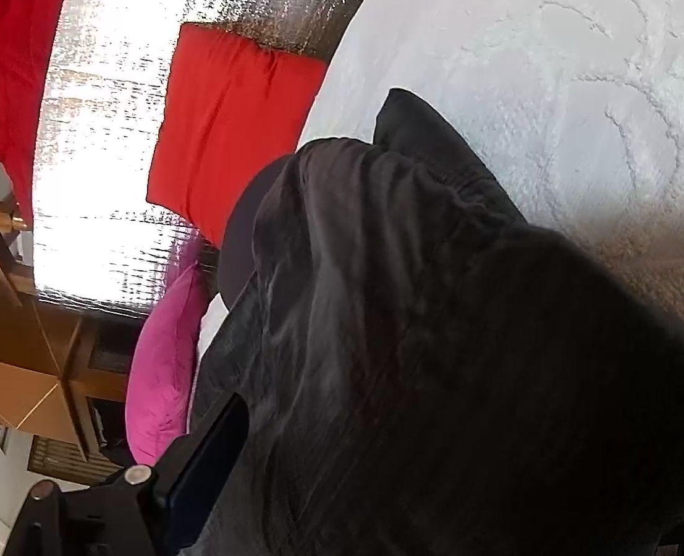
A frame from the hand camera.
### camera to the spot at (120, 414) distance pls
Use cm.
91

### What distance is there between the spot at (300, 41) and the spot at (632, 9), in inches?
29

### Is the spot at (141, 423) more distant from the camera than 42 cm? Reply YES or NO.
YES

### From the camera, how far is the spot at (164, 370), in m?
0.57

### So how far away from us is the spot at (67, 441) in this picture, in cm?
94

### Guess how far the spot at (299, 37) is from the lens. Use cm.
65

